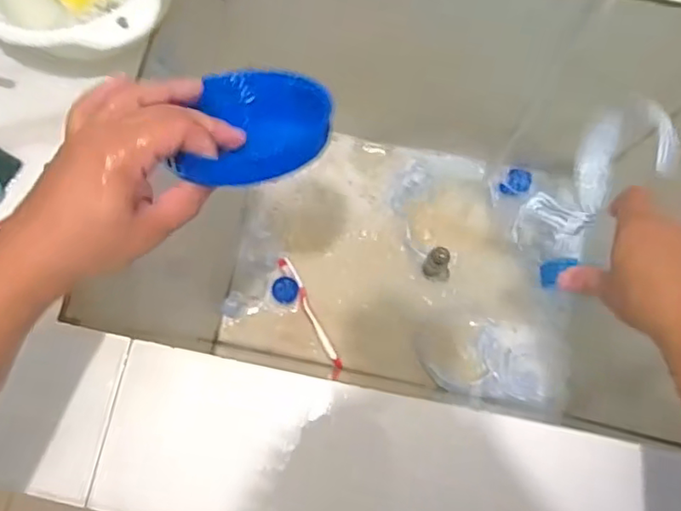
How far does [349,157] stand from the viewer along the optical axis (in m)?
0.948

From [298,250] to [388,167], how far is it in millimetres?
196

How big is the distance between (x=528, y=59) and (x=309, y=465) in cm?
67.8

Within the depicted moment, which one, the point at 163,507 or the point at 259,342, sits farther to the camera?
the point at 259,342

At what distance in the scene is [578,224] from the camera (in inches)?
23.13

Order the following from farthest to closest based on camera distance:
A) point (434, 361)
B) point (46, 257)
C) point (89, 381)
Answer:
point (434, 361) > point (89, 381) > point (46, 257)

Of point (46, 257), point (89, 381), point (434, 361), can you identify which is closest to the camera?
point (46, 257)

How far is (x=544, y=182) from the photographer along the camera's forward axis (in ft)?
3.002

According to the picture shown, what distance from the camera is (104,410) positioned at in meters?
0.469

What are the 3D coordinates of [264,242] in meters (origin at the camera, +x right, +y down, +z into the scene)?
(-0.118, -0.022, 0.911)

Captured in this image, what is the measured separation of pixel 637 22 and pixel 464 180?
1.054 feet

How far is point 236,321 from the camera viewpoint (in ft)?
2.885

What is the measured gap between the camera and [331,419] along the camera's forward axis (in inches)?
20.19

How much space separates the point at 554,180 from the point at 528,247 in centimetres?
11.0

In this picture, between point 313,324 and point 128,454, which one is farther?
point 313,324

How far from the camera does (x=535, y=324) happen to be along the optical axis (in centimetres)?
88.5

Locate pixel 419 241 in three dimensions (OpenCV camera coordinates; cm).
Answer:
(12.3, -2.3, 92.3)

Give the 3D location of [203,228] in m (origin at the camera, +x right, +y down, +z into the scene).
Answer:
(-0.201, -0.040, 0.858)

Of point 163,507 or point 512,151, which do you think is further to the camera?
point 512,151

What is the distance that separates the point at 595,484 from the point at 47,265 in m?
0.425

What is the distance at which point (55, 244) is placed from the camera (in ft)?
1.077

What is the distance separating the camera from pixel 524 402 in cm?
83.2

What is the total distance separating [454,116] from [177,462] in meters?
0.708
